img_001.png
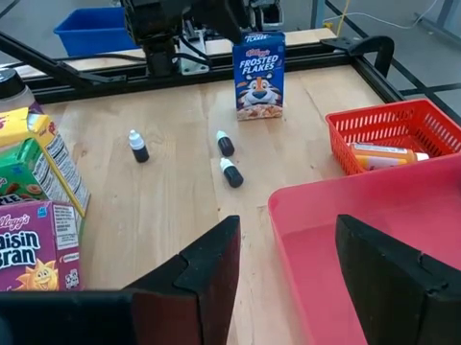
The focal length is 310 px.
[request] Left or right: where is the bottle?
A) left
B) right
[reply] A)
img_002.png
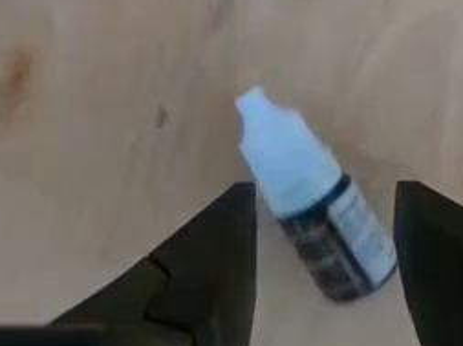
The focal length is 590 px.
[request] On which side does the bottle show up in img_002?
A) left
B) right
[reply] B)
